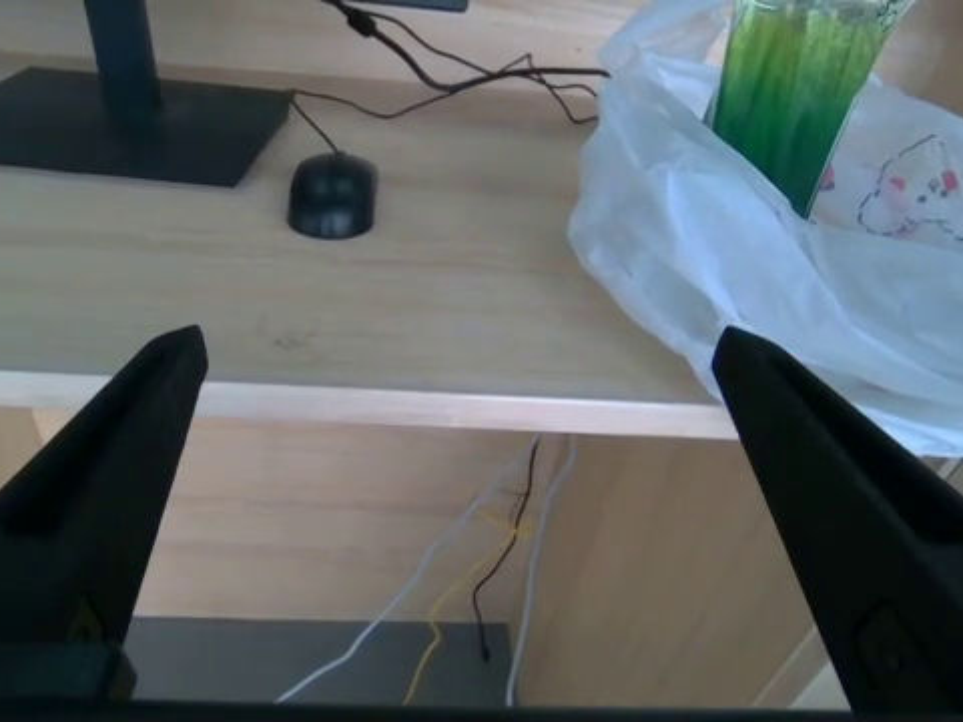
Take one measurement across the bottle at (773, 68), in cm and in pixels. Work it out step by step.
Physical span ≈ 5.8 cm
Edge pixels: (726, 46), (849, 105)
Apparent span = √((849 − 726)² + (105 − 46)²) = 136 px
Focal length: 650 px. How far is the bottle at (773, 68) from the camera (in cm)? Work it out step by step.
Distance from the camera = focal length × physical span ÷ apparent span = 650 × 5.8 ÷ 136 = 27.7 cm
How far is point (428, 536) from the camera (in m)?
1.01
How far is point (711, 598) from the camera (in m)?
0.53
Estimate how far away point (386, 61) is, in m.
0.64
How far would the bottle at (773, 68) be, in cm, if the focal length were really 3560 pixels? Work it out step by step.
Distance from the camera = focal length × physical span ÷ apparent span = 3560 × 5.8 ÷ 136 = 151.8 cm
